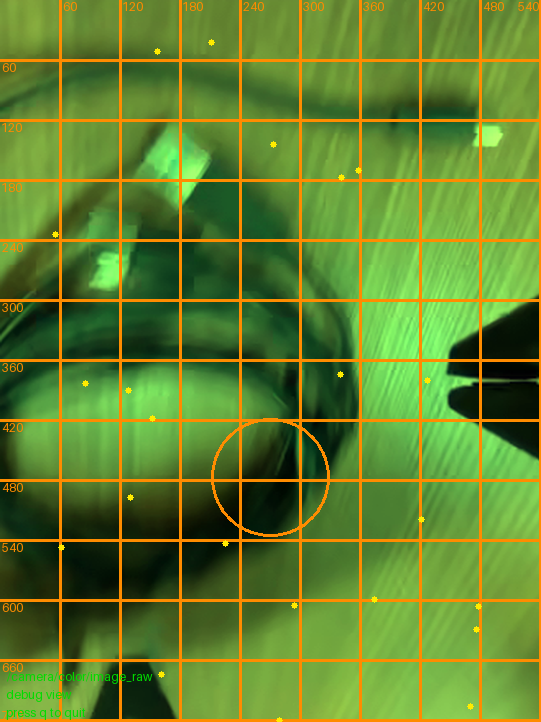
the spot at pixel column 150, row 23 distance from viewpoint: 118 millimetres
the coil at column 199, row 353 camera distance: 162 millimetres
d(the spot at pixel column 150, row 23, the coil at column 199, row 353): 84 millimetres
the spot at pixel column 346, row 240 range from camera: 153 millimetres
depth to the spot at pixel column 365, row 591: 251 millimetres
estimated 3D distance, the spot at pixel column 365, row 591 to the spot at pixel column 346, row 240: 176 millimetres
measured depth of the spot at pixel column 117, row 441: 176 millimetres
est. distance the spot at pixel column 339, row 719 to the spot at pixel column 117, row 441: 260 millimetres
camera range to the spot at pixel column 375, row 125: 138 millimetres
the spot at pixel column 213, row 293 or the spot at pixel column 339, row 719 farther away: The spot at pixel column 339, row 719
